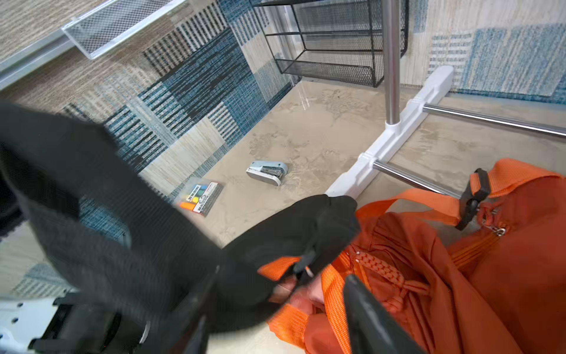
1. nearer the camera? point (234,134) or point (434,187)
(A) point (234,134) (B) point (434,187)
B
